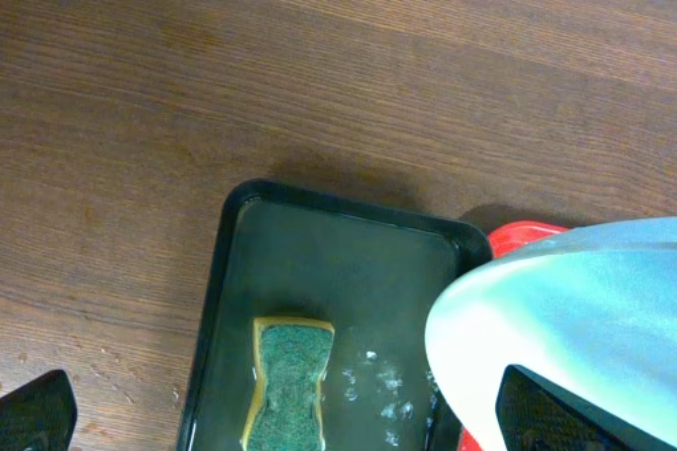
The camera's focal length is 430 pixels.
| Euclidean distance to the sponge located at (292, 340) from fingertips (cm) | 20.5 |
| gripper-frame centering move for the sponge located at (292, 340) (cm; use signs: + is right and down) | 0.2, 12.1 |
